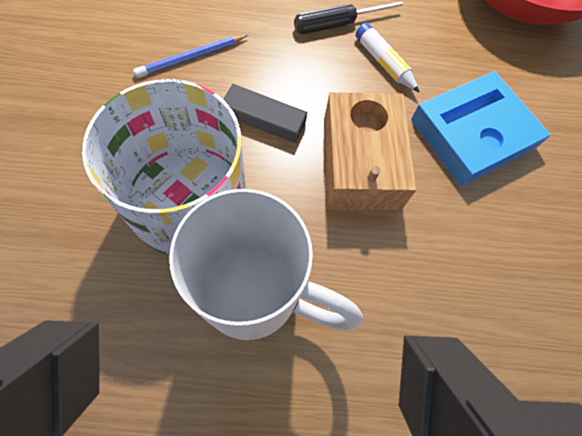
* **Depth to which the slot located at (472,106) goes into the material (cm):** 1.2
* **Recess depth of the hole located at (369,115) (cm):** 1.8
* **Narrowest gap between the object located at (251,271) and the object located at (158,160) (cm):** 0.4
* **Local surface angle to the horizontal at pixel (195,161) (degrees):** 0
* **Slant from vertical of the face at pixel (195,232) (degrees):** 1
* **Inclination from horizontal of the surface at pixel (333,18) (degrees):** 53
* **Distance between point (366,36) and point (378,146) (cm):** 14.0
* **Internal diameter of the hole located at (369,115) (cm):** 3.1
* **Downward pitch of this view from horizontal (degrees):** 68
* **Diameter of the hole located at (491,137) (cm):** 2.0
